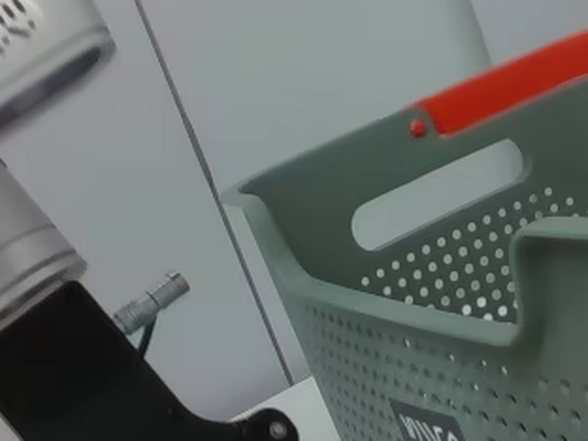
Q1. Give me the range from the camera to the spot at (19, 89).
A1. 33.8 cm

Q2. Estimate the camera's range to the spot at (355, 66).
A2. 85.8 cm

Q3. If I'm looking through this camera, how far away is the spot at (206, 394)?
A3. 83.8 cm

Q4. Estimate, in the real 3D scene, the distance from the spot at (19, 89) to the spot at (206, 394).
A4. 52.7 cm

